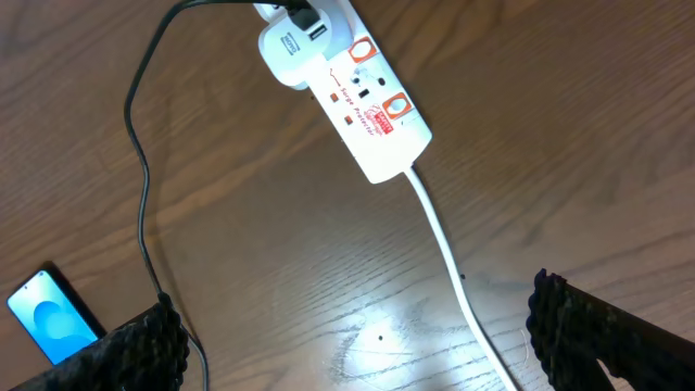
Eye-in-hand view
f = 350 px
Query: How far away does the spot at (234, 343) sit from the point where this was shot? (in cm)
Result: 36.6 cm.
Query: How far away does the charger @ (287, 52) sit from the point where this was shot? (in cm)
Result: 26.0 cm.
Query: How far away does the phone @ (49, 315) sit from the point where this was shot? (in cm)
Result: 38.4 cm.
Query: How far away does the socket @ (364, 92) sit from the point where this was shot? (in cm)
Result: 28.8 cm.
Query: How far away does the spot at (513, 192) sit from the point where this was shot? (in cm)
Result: 30.7 cm.
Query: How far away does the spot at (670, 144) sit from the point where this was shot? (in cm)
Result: 28.5 cm.
